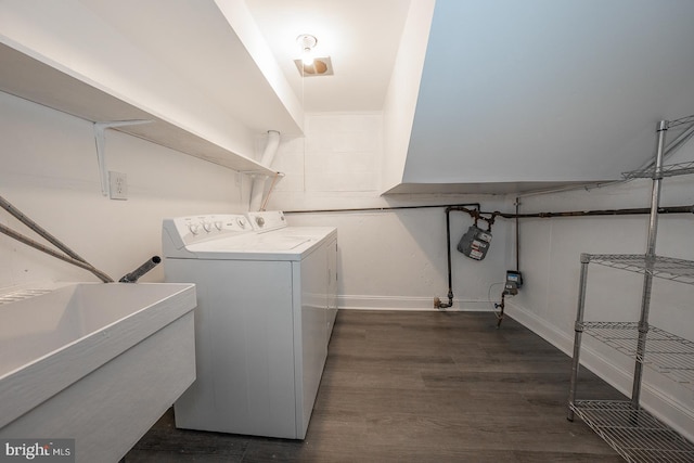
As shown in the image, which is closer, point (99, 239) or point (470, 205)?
point (99, 239)

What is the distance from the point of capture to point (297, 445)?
3.72 ft

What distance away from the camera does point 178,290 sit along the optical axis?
0.89 metres

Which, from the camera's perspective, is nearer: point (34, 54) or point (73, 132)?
point (34, 54)

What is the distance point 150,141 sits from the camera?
4.43 ft

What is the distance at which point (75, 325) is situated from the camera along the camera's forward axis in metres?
0.88

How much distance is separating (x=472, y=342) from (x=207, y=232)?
6.78 feet

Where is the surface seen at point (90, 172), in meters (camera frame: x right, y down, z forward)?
(-1.10, -0.25, 1.06)

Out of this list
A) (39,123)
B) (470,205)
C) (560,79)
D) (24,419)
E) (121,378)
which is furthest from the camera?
(470,205)

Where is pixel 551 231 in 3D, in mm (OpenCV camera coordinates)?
(1658, 0, 2006)

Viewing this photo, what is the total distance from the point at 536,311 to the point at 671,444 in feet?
3.61

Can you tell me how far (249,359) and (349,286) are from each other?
1.63 m

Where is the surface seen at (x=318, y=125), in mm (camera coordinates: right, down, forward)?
(-301, -1111, 2586)

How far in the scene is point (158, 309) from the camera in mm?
710

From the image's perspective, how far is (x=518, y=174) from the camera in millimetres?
1557

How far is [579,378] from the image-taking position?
1.57 meters

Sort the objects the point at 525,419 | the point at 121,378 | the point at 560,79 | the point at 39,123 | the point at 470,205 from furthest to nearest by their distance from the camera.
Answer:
the point at 470,205 > the point at 525,419 > the point at 560,79 > the point at 39,123 > the point at 121,378

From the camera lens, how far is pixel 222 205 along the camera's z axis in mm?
2088

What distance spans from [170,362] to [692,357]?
217 cm

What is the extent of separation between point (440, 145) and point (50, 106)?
1713mm

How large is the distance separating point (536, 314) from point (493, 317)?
37 centimetres

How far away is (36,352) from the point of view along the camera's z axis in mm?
744
